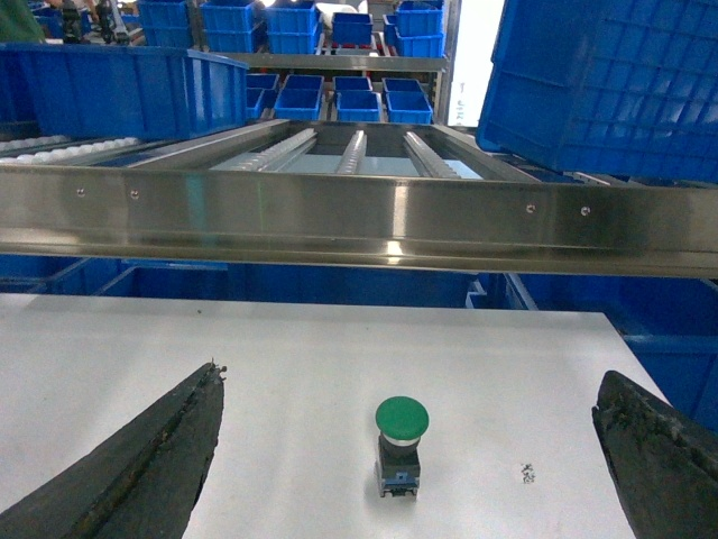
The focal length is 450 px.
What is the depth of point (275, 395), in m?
0.43
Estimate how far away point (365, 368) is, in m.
0.47
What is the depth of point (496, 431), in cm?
40.1
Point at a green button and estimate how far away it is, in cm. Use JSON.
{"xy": [402, 416], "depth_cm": 31.8}
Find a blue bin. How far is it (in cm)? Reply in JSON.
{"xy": [175, 94], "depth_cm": 90.0}
